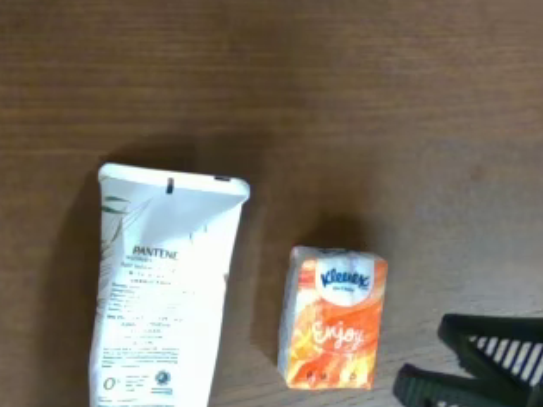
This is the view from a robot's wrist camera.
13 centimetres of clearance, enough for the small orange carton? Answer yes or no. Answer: Yes
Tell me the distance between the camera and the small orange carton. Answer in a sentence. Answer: The depth is 30 centimetres.
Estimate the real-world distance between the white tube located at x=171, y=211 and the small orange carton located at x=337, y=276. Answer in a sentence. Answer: I'd say 10 centimetres.
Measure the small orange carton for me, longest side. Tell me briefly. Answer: 8 centimetres, roughly.
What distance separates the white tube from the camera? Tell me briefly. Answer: Approximately 27 centimetres.
